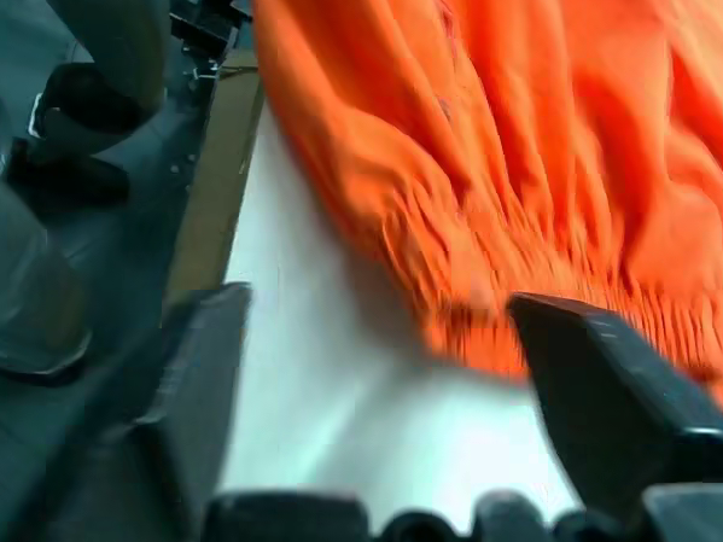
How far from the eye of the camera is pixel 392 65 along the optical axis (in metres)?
0.124

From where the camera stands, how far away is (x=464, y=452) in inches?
5.75

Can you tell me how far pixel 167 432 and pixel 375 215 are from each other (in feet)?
0.223

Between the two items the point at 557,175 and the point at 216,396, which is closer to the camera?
the point at 216,396

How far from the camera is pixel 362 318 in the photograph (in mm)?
137

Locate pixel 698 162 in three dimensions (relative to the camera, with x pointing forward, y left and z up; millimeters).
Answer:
(194, -135, 44)

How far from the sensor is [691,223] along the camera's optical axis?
17.9 centimetres

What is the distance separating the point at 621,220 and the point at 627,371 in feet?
0.414

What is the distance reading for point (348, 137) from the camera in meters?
0.115

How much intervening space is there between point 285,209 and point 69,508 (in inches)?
3.57

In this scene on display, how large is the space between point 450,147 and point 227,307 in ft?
0.242

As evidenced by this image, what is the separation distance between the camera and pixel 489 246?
0.429 ft

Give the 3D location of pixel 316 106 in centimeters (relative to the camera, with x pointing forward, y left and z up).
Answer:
(11.9, 1.1, 4.1)

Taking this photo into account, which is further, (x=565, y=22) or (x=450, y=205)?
(x=565, y=22)

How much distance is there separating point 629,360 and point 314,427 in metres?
0.081

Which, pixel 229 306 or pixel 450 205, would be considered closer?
pixel 229 306

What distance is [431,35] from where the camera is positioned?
13.8cm

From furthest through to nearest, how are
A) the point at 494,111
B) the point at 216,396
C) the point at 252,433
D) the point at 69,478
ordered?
1. the point at 494,111
2. the point at 252,433
3. the point at 216,396
4. the point at 69,478

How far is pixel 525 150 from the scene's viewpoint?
151mm

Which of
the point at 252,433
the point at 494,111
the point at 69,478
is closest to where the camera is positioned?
the point at 69,478

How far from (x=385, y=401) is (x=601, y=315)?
0.071 m

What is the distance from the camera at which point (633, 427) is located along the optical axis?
0.217 ft

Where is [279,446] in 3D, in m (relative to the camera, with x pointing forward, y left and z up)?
(0.120, 0.021, -0.044)
